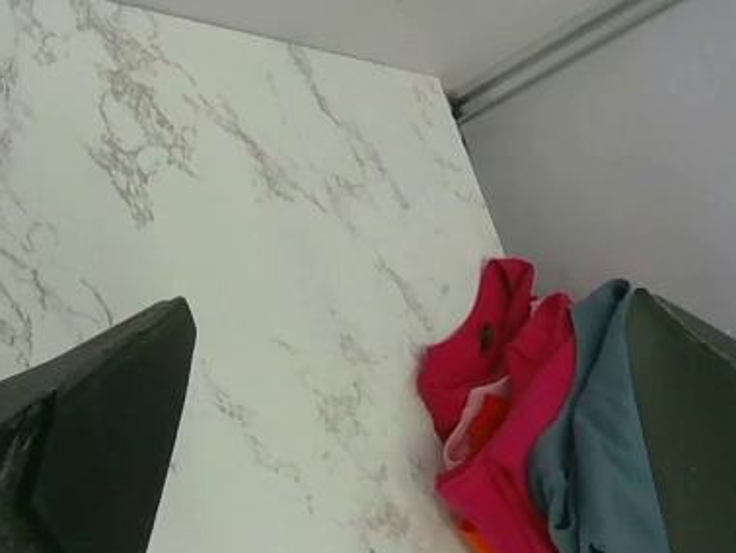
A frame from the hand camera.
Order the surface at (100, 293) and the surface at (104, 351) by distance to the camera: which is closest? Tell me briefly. The closer one is the surface at (104, 351).
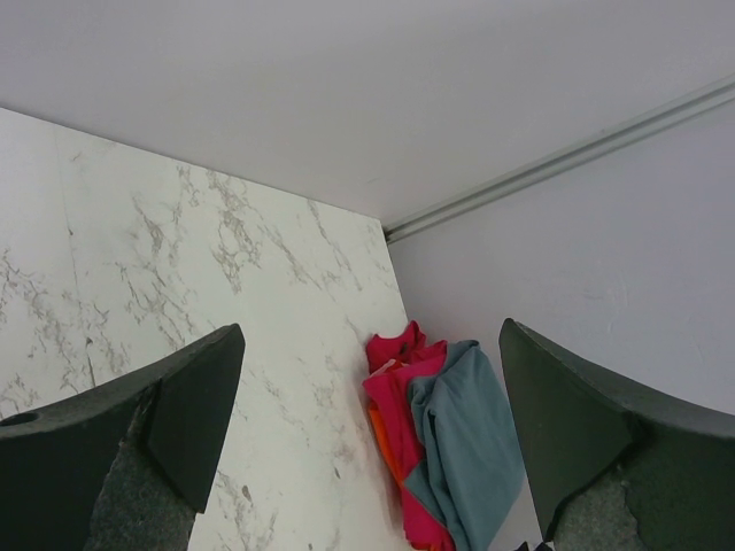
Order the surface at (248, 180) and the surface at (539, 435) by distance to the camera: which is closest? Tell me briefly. The closer one is the surface at (539, 435).
